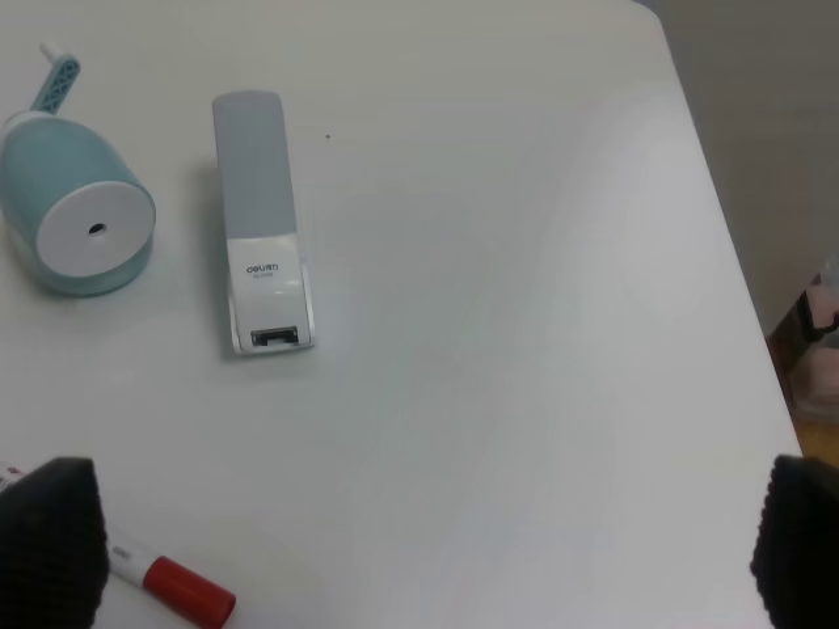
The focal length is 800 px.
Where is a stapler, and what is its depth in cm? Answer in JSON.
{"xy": [260, 218], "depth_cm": 40.1}
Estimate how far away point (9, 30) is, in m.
0.57
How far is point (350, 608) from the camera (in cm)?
35.8
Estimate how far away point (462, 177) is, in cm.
52.0
